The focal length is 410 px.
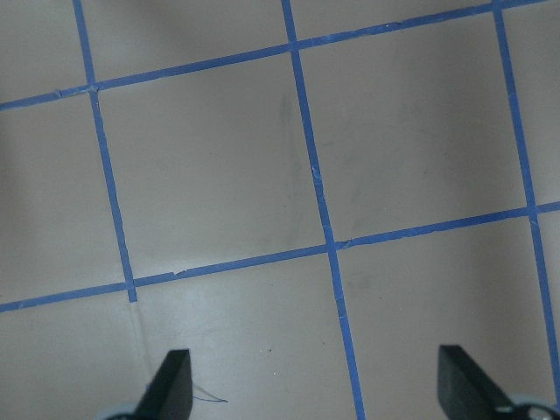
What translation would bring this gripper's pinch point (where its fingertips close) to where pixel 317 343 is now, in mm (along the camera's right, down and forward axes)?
(31, 102, 328)

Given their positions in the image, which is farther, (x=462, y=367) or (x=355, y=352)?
(x=355, y=352)

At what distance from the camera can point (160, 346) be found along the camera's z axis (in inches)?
19.44

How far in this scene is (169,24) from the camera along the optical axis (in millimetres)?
478

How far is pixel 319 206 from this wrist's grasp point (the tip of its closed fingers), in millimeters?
329

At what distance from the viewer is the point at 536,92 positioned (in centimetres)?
46.8

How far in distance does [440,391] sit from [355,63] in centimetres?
40.6

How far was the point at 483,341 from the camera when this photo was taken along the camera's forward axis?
48.2 cm

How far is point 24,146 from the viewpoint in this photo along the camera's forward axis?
1.604ft

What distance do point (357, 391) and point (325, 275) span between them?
0.146 meters

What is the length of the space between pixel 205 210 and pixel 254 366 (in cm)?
19.7

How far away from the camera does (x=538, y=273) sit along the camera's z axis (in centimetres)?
47.7

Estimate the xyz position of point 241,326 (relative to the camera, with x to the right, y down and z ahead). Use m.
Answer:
(-0.049, 0.141, 0.490)

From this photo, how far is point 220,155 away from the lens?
482 mm

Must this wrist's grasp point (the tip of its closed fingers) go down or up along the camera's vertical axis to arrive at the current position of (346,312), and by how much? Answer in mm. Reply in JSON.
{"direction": "down", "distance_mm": 65}

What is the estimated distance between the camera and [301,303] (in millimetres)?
486

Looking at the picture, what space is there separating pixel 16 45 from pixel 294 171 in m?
0.366

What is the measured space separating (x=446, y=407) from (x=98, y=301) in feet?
1.489

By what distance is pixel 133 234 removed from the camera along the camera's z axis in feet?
1.605

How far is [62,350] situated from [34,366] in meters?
0.042

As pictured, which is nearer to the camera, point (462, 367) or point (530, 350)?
point (462, 367)

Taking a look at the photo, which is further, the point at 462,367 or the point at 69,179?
the point at 69,179

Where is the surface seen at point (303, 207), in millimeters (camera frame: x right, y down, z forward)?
(25, -3, 482)

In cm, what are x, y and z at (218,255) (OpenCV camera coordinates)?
(-7.6, 5.5, 48.7)

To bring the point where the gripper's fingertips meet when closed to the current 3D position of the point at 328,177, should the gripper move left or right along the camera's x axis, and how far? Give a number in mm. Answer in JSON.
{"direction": "right", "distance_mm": 43}
